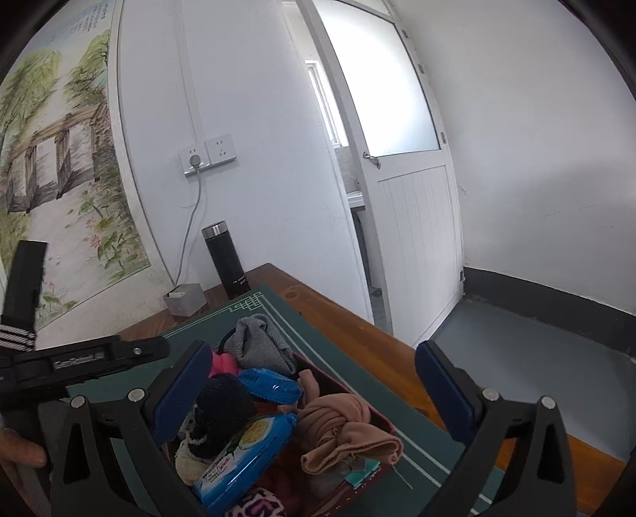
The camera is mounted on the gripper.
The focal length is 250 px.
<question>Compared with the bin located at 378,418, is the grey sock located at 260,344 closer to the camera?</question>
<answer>no</answer>
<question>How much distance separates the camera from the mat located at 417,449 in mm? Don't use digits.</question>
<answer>one hundred sixty-four millimetres</answer>
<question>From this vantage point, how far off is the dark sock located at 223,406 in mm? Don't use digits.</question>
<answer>one hundred fifty-one millimetres</answer>
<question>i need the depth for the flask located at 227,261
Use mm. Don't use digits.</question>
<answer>five hundred ninety-three millimetres</answer>
